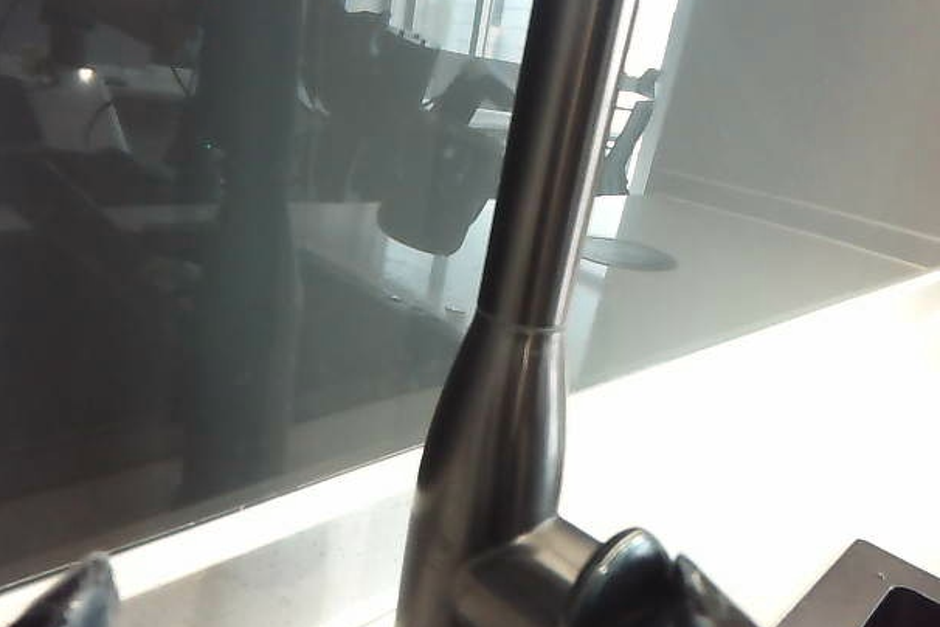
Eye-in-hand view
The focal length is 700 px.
The lateral and vertical move bringing the gripper in line with the faucet is 2.1 cm right and 6.8 cm down.
The faucet lies ahead of the gripper tips, along the gripper axis, by 5.4 cm.
